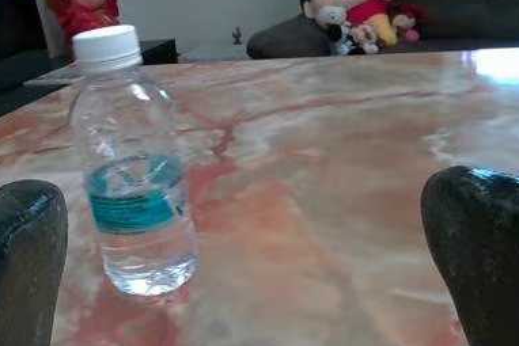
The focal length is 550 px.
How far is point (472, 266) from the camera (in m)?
0.086
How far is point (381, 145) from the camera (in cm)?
44.3
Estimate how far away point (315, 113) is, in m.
0.541
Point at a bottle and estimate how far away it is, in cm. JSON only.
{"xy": [124, 126], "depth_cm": 26.3}
